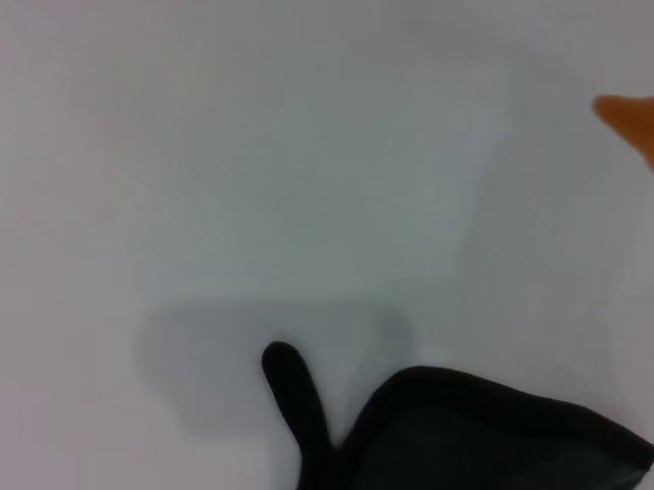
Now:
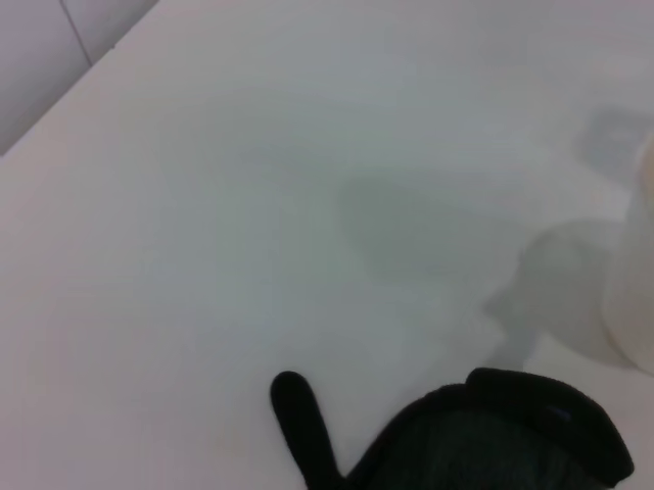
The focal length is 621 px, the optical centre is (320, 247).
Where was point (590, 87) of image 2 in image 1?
out of view
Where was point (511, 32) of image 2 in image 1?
out of view
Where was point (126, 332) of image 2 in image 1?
out of view
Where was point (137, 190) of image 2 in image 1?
out of view
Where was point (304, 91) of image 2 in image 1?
out of view
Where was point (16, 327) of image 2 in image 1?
out of view
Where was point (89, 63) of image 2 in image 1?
out of view
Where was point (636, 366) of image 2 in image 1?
out of view
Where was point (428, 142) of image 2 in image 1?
out of view
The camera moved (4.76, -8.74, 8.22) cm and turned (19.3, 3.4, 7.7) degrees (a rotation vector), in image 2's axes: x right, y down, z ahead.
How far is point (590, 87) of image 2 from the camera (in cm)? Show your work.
Same point in image 1: out of view, so can't triangulate
Estimated depth: about 33.8 cm
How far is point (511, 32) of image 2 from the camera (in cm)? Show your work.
Same point in image 1: out of view, so can't triangulate
Estimated depth: about 37.1 cm
